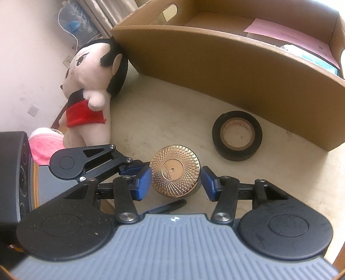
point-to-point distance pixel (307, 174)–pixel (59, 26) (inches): 61.6
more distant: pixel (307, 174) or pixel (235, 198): pixel (307, 174)
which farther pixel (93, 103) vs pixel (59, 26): pixel (59, 26)
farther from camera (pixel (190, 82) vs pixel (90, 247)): pixel (190, 82)
